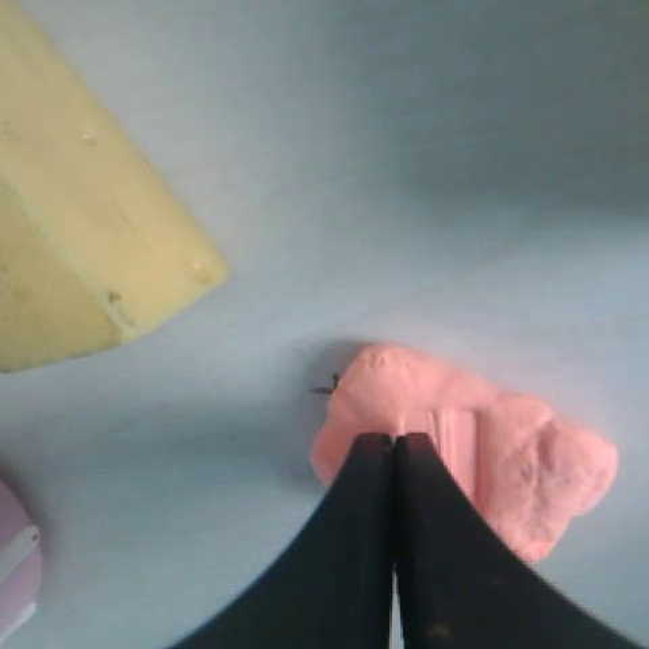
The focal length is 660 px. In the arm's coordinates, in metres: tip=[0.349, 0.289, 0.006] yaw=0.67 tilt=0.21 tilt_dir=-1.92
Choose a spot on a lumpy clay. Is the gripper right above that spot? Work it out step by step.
Lumpy clay: pixel (525, 459)
Going straight down, the gripper lands at: (415, 398)
Error right in the picture ≈ 0.023 m
Error up in the picture ≈ 0.000 m
Picture right, in the arm's axes = (cos(yaw), sin(yaw)) = (cos(0.67), sin(0.67)) = (0.784, 0.621)
Picture up, in the arm's axes = (-sin(yaw), cos(yaw)) = (-0.621, 0.784)
Move = error right * picture right + error up * picture up = 0.023 * (0.784, 0.621) + 0.000 * (-0.621, 0.784) = (0.018, 0.014) m
Target = tip + move = (0.349, 0.289) + (0.018, 0.014) = (0.367, 0.303) m
Distance to move = sqrt(0.018^2 + 0.014^2) = 0.023 m
Lined up (within 0.02 m)? 0.023 >= 0.02, so no
